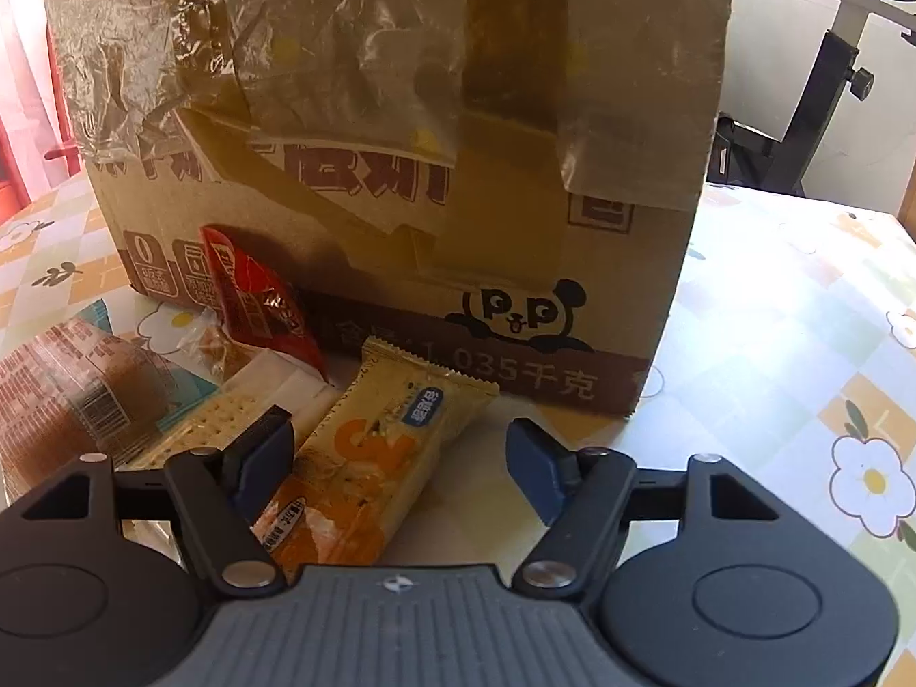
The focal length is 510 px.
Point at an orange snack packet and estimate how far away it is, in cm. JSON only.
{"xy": [361, 470], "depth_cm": 15.1}
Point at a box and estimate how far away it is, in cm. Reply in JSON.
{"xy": [445, 100], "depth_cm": 14.1}
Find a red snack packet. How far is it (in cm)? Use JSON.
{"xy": [263, 315], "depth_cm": 22.0}
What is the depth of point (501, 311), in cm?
18.2
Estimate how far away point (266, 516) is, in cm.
14.1
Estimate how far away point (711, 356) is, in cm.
21.2
